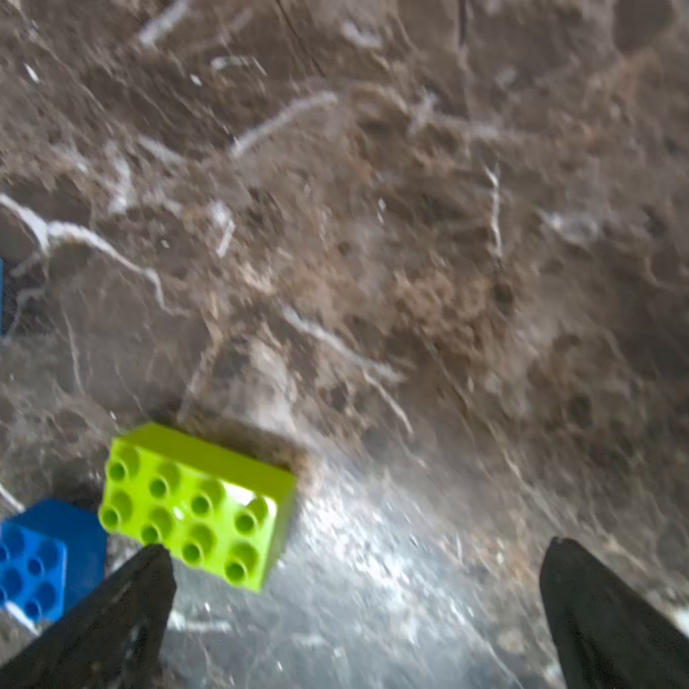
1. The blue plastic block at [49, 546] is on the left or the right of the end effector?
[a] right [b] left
[b] left
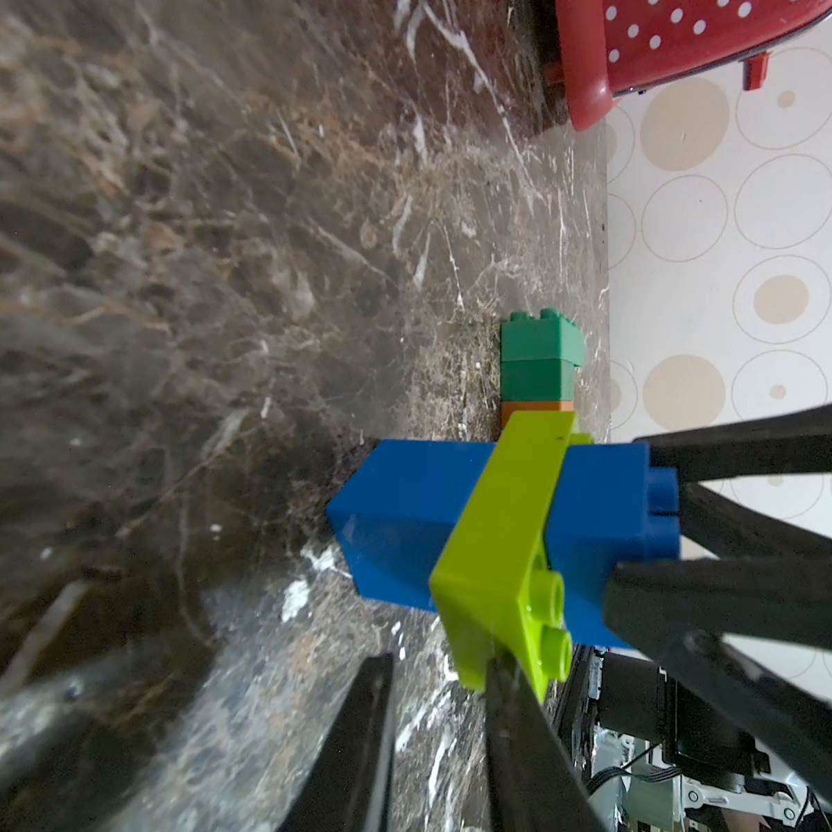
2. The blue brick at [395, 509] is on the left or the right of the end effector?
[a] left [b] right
[a] left
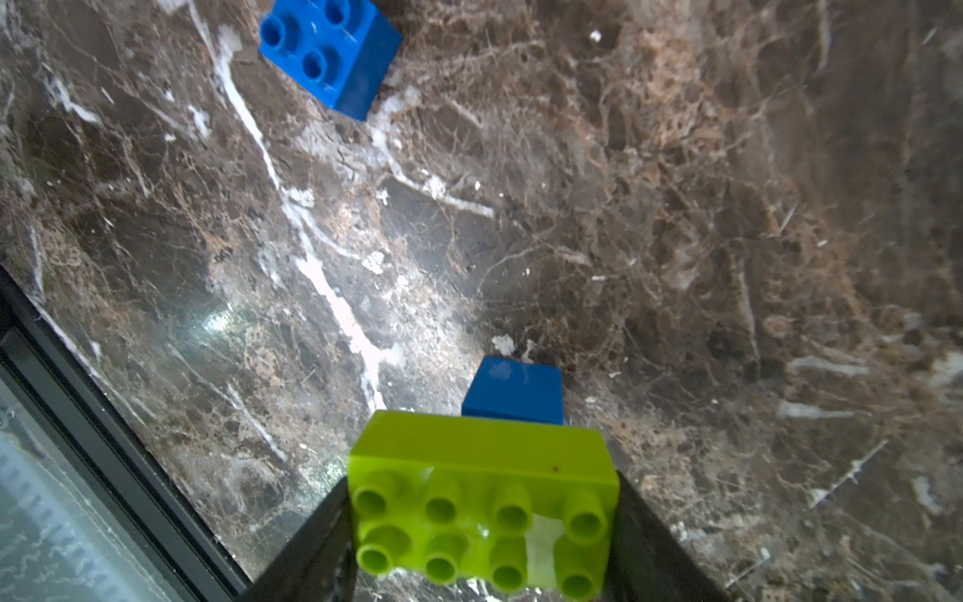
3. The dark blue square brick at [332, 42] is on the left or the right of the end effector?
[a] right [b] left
[b] left
